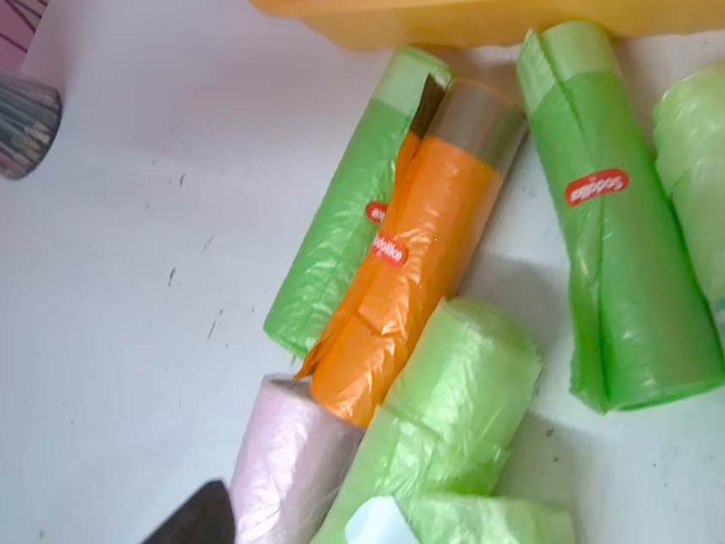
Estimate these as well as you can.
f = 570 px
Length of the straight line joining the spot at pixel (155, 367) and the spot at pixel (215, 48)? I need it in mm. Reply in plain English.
distance from the spot at pixel (155, 367) to the spot at pixel (215, 48) is roughly 214mm
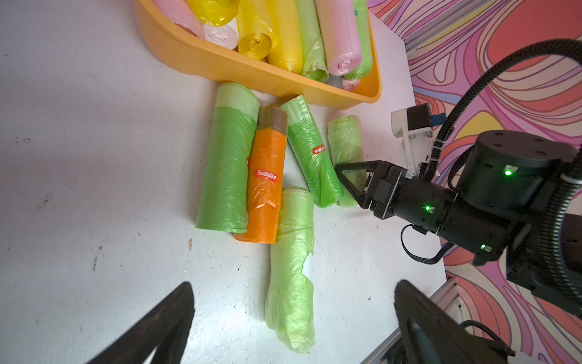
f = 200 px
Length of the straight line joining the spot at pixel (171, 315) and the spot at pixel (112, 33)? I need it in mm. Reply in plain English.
distance from the spot at pixel (171, 315) to the spot at pixel (112, 33) is roughly 239mm
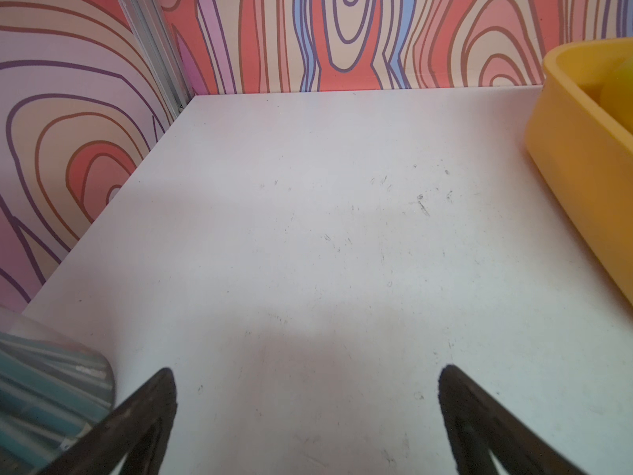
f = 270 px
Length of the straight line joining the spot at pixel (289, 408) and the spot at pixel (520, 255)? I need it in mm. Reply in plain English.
distance from the spot at pixel (289, 408) to the spot at pixel (520, 255) is roughly 184mm
